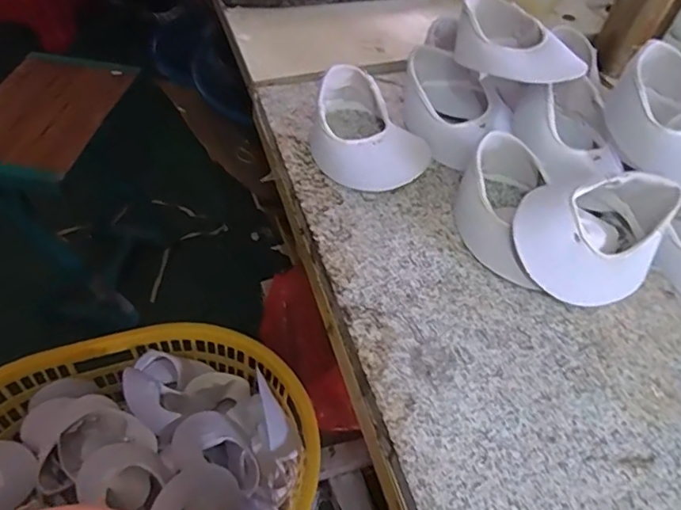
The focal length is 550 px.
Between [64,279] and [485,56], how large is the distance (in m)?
1.20

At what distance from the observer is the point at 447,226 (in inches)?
20.73

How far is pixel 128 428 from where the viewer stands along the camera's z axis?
874 mm

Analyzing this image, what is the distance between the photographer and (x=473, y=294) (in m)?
0.47

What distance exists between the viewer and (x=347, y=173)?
1.793 feet

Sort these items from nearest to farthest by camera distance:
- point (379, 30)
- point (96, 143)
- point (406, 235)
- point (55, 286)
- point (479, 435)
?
point (479, 435) → point (406, 235) → point (379, 30) → point (55, 286) → point (96, 143)

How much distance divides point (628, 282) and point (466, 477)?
0.23 metres

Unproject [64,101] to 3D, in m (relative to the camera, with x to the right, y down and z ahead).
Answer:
(-0.500, -0.278, 0.997)

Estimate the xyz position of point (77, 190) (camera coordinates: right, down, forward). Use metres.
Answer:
(-0.727, -0.179, 1.523)

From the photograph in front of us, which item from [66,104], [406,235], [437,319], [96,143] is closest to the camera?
[437,319]

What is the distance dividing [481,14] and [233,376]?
28.64 inches

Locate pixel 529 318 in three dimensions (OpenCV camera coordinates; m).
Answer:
(0.157, 0.053, 0.458)

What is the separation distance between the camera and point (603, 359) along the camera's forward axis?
1.436 feet

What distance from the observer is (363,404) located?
42.5cm

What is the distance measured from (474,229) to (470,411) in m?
0.18

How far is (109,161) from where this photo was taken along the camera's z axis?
1544 millimetres

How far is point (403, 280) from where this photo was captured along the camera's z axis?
0.47 meters

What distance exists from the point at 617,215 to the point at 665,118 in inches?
4.75

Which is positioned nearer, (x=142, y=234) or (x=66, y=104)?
(x=66, y=104)

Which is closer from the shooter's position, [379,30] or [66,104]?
[379,30]

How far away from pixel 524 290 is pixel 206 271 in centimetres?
115.4

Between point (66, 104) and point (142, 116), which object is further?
point (142, 116)

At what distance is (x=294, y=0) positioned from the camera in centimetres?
79.9
